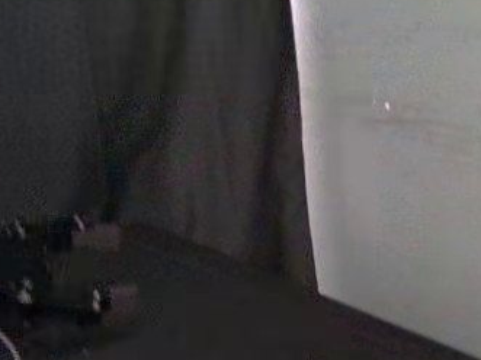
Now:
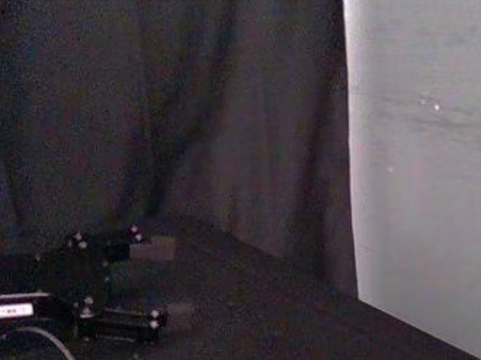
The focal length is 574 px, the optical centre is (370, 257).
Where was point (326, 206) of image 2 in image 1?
[283, 207]
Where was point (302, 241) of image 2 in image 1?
[261, 244]
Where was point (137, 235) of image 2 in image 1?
[80, 225]
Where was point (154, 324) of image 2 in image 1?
[97, 306]
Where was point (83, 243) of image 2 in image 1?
[22, 230]
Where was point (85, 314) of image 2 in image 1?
[23, 297]
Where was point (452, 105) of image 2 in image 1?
[402, 102]
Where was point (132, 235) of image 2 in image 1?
[75, 225]
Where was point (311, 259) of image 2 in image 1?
[271, 261]
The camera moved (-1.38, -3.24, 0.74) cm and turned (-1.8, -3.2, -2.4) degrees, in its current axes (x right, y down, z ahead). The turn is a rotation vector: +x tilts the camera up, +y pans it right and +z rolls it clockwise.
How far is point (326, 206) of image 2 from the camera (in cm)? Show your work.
Same point in image 1: (283, 207)
Lens distortion: small
With the camera's turn undone = (283, 207) rotated by (1.8, 3.2, 2.4) degrees = (318, 186)
Disparity in y = 186 - 206 = -20 px
Pixels from centre = 186 - 257 = -71 px
Depth = (focal length * move down - pixels from centre * move ahead) / disparity = (574 * (-3.24) - (-71) * 0.74) / (-20) = (-1859.76 - (-52.54)) / (-20) = -1807.22 / (-20) = 90.4 cm
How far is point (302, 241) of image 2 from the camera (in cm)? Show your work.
Same point in image 1: (261, 244)
Lens distortion: small
With the camera's turn undone = (261, 244) rotated by (1.8, 3.2, 2.4) degrees = (295, 222)
Disparity in y = 222 - 241 = -19 px
Pixels from centre = 222 - 257 = -35 px
Depth = (focal length * move down - pixels from centre * move ahead) / disparity = (574 * (-3.24) - (-35) * 0.74) / (-19) = (-1859.76 - (-25.9)) / (-19) = -1833.86 / (-19) = 96.5 cm
